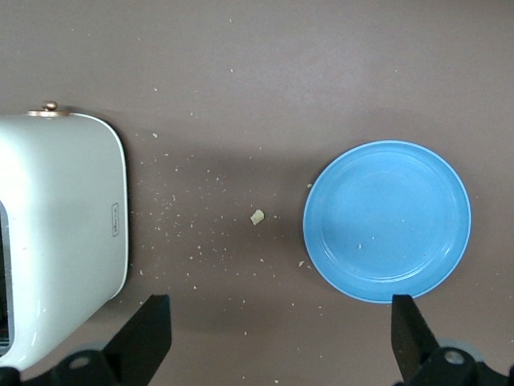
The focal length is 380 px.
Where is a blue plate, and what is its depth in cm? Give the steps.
Location: (387, 214)
Endpoints: (305, 239), (469, 203)
Size in pixels = sqrt((469 - 305)^2 + (239 - 203)^2) = 168 px
Physical size: about 19.8 cm
Distance from the camera = focal length * physical size / size in pixels = 380 * 19.8 / 168 = 44.8 cm
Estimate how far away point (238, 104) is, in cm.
44.8
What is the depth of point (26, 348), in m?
0.31
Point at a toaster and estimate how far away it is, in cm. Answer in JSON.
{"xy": [59, 185], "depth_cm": 32.8}
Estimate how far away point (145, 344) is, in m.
0.13
